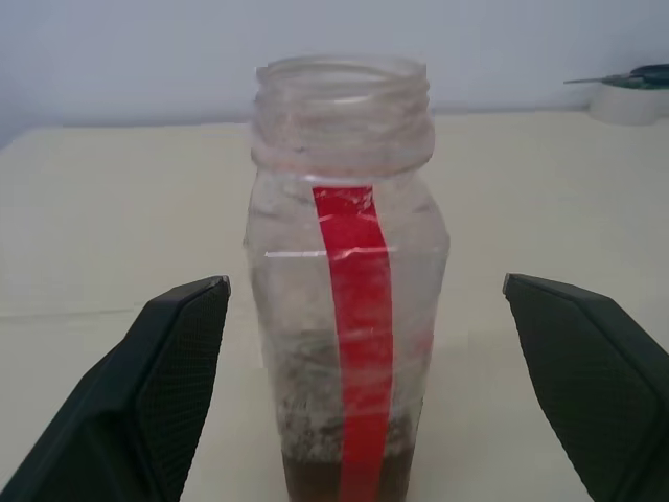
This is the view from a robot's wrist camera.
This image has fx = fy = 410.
how far away is the surface at (204, 304) from the camera in this shot
Answer in cm.
=> about 8 cm
Between the surface at (598, 96) and the surface at (659, 66), how far is it in cm?
=> about 8 cm
From the surface at (575, 340), how far is the surface at (158, 335) in cm?
=> about 7 cm
I'd like the distance from the camera to the surface at (192, 299). Answer in cm.
=> about 8 cm
How much distance separates the camera from the surface at (575, 340) in cm?
=> about 7 cm
